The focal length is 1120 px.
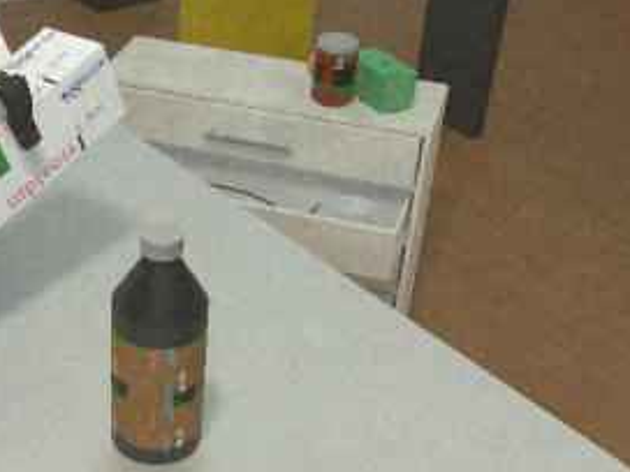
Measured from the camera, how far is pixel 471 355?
2.417m

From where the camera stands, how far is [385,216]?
7.141 ft

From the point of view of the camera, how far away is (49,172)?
34.93 inches

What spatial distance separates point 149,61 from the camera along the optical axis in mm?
2169

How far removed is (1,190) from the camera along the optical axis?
0.850 m

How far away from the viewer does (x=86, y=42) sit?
89.7cm
